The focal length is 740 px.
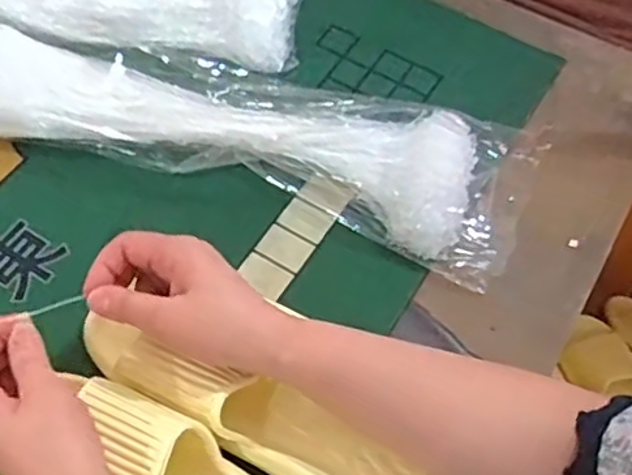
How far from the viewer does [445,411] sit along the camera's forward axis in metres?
0.444

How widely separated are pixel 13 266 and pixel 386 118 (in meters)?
0.309

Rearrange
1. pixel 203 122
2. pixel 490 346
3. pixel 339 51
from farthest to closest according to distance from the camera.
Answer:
pixel 339 51 > pixel 203 122 > pixel 490 346

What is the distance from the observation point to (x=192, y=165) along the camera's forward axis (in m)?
0.600

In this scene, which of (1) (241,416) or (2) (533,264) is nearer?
(1) (241,416)

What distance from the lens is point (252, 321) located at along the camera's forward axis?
1.429 ft

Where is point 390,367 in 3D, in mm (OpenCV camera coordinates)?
(45, 80, 451)

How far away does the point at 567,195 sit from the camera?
63.0 cm

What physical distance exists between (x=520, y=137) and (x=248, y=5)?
0.258 metres

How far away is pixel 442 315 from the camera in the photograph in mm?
562

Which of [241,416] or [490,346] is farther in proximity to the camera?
[490,346]

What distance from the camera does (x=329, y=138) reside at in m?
0.599

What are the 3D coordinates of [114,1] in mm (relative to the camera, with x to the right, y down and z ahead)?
(-181, -208, 666)

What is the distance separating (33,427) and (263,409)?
16.1 centimetres

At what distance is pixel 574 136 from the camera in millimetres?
653

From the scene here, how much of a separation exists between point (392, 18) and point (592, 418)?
427 millimetres

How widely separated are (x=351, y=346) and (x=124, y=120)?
0.286 meters

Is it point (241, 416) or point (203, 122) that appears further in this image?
point (203, 122)

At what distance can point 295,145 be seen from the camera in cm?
60.5

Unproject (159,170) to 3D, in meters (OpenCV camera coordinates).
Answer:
(-0.128, -0.054, 0.601)

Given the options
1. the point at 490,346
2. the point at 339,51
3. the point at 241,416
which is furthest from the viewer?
the point at 339,51

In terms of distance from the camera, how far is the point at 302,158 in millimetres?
603

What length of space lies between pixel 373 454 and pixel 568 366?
0.665 m
